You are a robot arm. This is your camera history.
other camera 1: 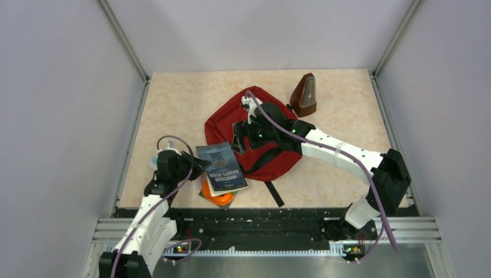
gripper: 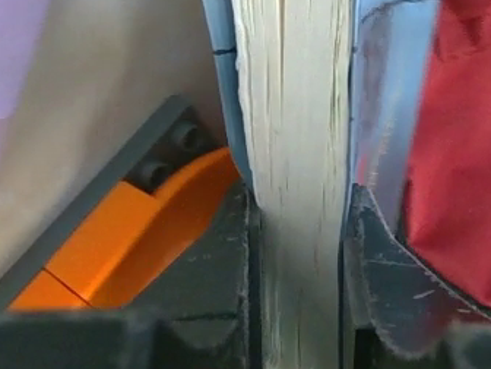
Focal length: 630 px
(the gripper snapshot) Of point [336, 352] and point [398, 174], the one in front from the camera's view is point [336, 352].
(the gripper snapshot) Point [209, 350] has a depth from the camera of 7.0 centimeters.
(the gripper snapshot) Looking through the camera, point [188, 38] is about 19.9 centimeters away.
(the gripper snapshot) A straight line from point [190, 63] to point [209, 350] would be 14.5 centimeters long.
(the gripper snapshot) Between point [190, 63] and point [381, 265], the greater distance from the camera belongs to point [190, 63].
